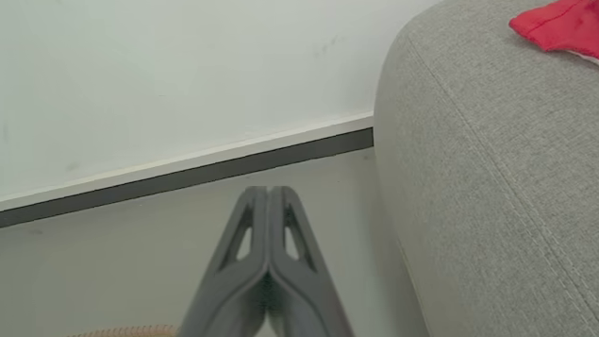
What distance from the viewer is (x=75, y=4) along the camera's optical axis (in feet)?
2.132

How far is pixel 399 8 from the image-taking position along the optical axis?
27.20 inches

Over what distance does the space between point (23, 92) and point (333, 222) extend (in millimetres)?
541

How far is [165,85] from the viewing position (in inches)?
29.13

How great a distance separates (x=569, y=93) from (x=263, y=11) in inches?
19.08

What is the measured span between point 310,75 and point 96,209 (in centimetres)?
48.7

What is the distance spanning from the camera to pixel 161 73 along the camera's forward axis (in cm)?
72.5

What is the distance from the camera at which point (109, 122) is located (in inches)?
30.40

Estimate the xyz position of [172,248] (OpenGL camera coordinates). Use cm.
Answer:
(-21.1, -13.2, -75.6)

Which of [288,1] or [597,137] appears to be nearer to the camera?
[597,137]

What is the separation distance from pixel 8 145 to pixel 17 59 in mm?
175

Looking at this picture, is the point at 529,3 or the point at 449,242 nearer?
the point at 449,242

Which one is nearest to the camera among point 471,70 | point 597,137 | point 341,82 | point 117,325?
point 597,137

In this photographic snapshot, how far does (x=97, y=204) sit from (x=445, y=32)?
2.372ft

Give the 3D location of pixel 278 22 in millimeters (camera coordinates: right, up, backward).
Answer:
(-32, 217, -691)

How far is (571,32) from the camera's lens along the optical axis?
309mm

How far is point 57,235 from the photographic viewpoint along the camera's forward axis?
2.777ft

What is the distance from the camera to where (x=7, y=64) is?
0.696 meters

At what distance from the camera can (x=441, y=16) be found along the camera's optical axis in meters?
0.431

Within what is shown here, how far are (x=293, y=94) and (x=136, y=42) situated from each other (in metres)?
0.258

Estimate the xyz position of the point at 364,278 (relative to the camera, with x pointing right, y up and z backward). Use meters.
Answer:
(0.087, -0.148, -0.634)

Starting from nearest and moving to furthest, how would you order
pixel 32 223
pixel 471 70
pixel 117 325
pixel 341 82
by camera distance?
pixel 471 70
pixel 117 325
pixel 341 82
pixel 32 223

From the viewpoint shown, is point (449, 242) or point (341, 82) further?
point (341, 82)
